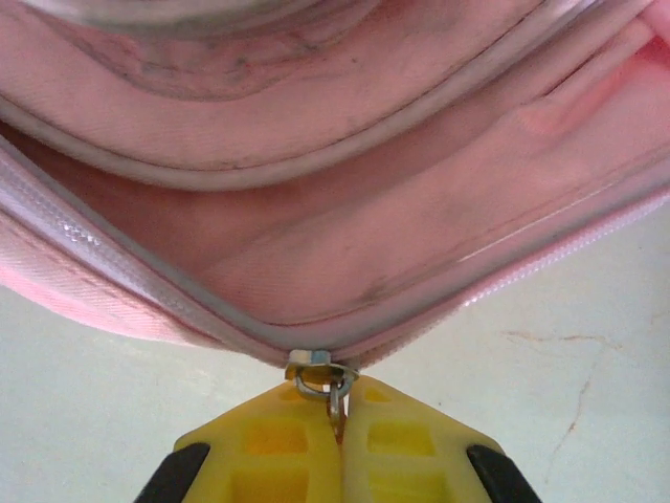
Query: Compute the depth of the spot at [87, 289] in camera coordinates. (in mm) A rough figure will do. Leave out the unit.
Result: 105
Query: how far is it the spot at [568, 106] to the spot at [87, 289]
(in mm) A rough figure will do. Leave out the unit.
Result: 152
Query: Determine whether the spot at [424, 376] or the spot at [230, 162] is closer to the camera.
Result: spot at [230, 162]
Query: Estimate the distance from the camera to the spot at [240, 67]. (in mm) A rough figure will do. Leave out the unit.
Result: 127
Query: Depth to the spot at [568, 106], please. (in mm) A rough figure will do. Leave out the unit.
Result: 131
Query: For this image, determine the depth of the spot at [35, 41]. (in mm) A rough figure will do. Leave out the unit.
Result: 116
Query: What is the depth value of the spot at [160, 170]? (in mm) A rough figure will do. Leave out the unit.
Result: 123
